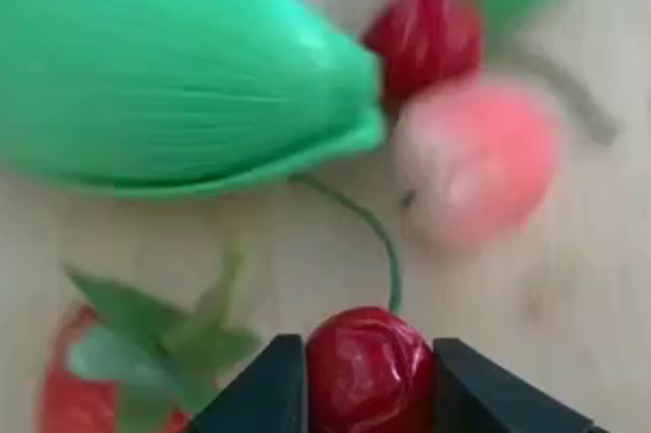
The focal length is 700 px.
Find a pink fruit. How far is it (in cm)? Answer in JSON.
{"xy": [477, 162], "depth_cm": 12.6}
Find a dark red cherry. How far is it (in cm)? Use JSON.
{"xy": [369, 390], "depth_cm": 9.4}
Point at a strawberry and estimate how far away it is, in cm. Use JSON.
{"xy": [106, 390], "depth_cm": 12.1}
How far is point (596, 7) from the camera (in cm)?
15.9
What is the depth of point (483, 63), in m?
0.156
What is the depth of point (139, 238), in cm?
14.8
